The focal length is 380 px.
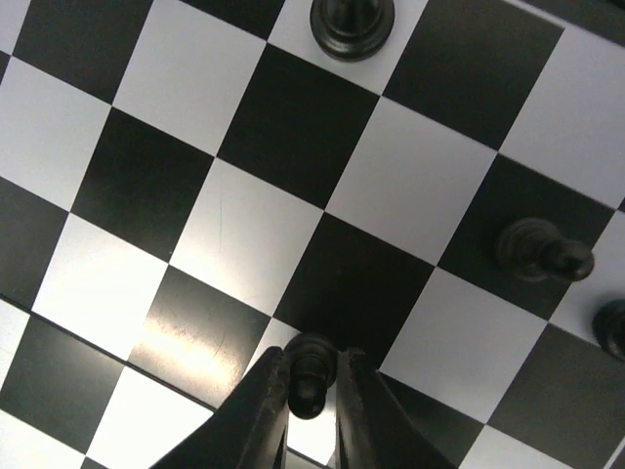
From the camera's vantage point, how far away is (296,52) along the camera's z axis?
0.094m

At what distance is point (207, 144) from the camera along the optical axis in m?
0.099

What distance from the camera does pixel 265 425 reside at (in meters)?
0.058

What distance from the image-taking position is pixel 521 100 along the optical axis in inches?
3.56

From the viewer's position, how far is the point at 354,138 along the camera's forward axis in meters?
0.095

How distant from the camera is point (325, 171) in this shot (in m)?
0.097

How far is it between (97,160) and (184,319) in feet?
0.161

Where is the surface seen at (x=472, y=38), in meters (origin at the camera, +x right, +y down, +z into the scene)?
(0.038, -0.046, 0.090)

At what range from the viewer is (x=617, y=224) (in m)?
0.091

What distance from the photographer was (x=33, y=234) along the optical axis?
0.351 ft

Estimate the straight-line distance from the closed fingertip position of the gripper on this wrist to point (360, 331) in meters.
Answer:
0.014

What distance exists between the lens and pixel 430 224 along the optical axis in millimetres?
96

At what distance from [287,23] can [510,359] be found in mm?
102

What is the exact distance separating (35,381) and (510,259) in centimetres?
13.5

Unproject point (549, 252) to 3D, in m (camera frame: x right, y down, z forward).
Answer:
(0.047, 0.004, 0.076)

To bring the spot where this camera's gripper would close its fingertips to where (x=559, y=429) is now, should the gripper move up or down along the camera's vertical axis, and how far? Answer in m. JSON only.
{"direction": "down", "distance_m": 0.019}

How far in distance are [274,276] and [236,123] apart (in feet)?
0.133

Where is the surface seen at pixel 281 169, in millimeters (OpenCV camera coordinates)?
(-8, -16, 98)

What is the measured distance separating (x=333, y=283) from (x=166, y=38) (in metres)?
0.077

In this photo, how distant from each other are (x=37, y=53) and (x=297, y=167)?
77 mm

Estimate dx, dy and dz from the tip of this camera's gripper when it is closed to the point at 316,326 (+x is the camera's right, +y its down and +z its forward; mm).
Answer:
(0, -8, 6)

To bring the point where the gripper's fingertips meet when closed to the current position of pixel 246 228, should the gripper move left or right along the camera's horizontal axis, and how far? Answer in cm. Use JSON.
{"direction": "left", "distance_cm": 1.9}
